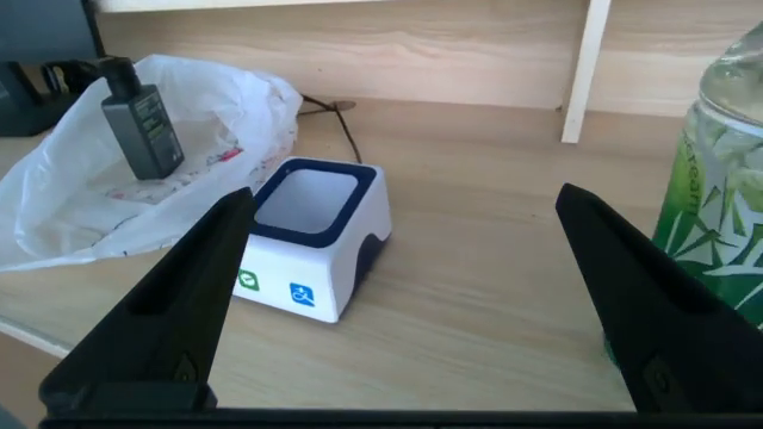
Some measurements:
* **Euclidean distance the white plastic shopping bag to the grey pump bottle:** 105 mm.
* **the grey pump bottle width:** 62 mm.
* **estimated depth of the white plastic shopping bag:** 428 mm.
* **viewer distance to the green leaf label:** 149 mm.
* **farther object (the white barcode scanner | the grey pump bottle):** The grey pump bottle.
